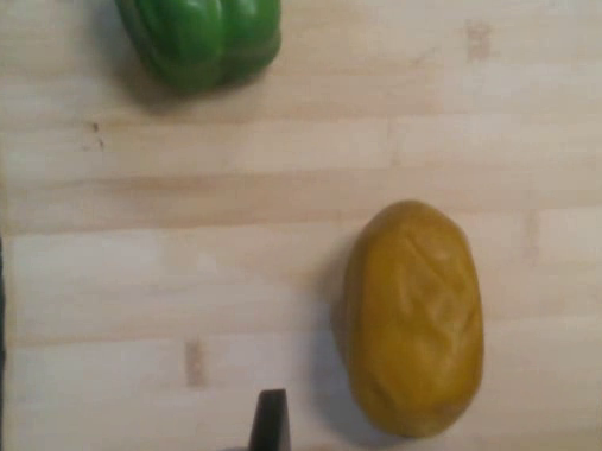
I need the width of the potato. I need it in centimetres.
5.2
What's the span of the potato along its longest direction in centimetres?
9.1
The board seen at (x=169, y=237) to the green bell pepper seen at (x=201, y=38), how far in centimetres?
8.4
